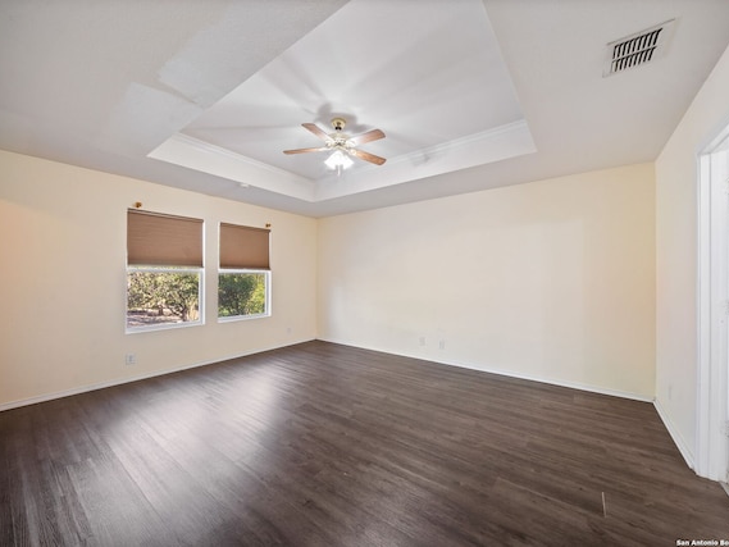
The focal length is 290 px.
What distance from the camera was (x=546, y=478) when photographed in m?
1.87

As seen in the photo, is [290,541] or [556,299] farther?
[556,299]

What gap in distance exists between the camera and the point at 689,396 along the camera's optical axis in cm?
196

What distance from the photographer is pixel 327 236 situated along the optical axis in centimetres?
599

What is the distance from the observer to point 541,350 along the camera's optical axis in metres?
3.57

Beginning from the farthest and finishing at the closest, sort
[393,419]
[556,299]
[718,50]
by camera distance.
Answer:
[556,299] → [393,419] → [718,50]

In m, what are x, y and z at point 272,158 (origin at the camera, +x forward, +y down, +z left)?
(3.80, -1.48, 1.16)

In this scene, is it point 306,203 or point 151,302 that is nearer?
point 151,302

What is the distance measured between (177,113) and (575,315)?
14.4 ft

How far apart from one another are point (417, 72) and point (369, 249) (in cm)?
336

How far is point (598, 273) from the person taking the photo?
10.5 ft

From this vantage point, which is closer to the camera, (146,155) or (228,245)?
(146,155)

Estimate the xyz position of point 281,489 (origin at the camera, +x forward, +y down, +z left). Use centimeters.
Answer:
(184, 133, 51)

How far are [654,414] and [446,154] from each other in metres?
3.32

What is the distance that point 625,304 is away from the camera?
305cm

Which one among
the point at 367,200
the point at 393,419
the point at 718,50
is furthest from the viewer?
the point at 367,200

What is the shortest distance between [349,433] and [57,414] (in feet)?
9.19

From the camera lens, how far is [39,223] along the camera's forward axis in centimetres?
323

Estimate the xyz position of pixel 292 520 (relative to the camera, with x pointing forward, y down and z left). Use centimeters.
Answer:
(162, 134, 38)

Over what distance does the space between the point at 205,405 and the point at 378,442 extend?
6.15 feet

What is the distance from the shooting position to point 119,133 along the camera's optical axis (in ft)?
8.60

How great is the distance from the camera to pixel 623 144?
254 cm

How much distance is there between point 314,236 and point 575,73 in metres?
5.04
